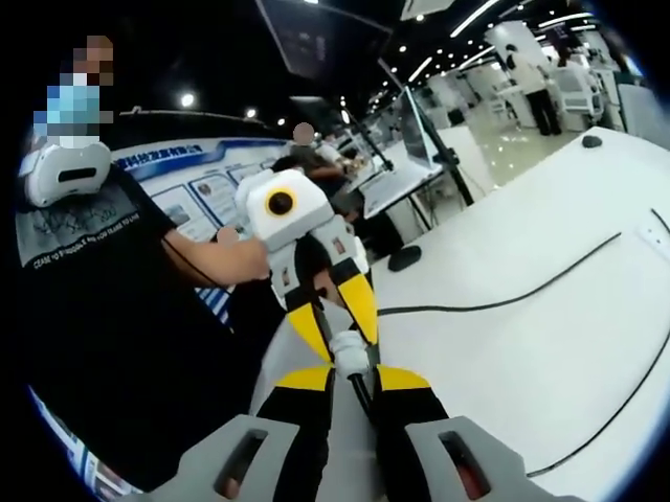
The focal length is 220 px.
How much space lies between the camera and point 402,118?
0.631 m

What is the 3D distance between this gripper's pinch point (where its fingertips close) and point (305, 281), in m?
0.084

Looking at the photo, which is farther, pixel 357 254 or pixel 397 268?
pixel 397 268

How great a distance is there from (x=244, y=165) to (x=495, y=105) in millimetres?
4669

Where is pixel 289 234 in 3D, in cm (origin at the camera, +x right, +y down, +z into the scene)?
(-5.3, -2.5, 20.6)

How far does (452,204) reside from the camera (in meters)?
2.119

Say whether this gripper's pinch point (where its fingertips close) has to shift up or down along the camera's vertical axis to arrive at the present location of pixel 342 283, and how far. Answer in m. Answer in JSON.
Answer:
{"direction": "up", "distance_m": 0.045}

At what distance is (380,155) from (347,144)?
297.3 cm

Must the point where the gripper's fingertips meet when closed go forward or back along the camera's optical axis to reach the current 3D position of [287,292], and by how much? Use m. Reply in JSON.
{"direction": "forward", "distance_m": 0.049}

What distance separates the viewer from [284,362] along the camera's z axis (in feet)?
1.085

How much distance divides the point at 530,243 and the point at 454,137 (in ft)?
5.690

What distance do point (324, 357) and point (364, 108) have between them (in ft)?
18.739

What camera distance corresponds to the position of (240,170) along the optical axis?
224.0cm

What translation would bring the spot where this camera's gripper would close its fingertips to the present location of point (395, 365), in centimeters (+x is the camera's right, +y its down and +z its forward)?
(8.3, 12.0, 22.1)

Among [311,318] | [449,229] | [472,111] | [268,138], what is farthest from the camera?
[472,111]

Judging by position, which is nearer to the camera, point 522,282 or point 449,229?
point 522,282

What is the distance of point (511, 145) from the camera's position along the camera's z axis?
2358mm

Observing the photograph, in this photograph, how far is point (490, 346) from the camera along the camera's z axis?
25.8 cm

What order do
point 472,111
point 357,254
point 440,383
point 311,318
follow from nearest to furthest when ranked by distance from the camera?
point 311,318, point 357,254, point 440,383, point 472,111

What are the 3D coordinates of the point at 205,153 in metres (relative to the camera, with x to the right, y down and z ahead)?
(-1.491, -1.154, 1.826)

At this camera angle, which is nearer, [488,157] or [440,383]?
[440,383]

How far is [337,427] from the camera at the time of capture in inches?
11.01

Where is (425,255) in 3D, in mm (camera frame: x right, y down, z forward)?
(207, -13, 543)

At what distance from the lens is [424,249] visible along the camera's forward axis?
1.860ft

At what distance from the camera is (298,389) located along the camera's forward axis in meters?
0.081

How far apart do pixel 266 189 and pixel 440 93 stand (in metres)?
5.931

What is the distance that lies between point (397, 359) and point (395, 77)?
0.762 m
